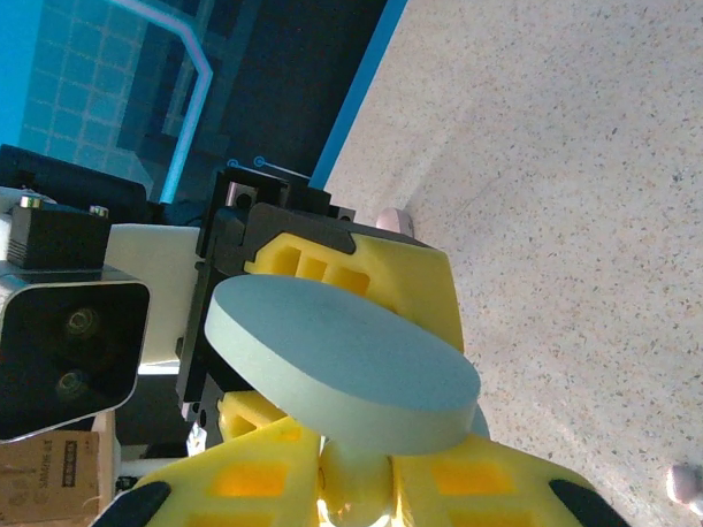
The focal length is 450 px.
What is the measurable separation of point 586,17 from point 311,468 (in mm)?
457

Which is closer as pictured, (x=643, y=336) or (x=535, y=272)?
(x=643, y=336)

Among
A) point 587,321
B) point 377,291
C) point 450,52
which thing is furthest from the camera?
point 450,52

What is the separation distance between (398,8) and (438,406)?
0.699m

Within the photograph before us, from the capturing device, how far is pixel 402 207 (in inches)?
21.59

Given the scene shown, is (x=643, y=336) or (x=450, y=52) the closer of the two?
(x=643, y=336)

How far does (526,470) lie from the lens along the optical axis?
65 millimetres

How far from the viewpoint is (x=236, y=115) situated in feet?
2.254

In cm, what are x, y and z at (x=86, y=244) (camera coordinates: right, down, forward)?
(-7.5, -0.5, 12.6)

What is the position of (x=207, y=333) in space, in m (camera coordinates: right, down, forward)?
(-0.029, 0.014, 0.089)

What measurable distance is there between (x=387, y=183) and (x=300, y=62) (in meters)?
0.260

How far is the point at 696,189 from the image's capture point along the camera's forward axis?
29.7cm

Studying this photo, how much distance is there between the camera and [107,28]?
568mm

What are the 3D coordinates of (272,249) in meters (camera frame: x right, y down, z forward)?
(-0.023, -0.004, 0.132)

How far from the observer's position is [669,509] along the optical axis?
0.275 meters

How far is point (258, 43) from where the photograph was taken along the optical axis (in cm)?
64.8

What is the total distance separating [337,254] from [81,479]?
2086 mm

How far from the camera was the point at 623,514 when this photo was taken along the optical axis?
29.5cm

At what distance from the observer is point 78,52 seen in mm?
569

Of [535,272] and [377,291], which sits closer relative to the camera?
[377,291]

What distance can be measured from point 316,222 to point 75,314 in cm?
6.8

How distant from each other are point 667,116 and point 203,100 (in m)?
0.573

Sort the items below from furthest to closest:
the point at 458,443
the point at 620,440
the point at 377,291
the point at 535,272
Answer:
the point at 535,272 → the point at 620,440 → the point at 377,291 → the point at 458,443
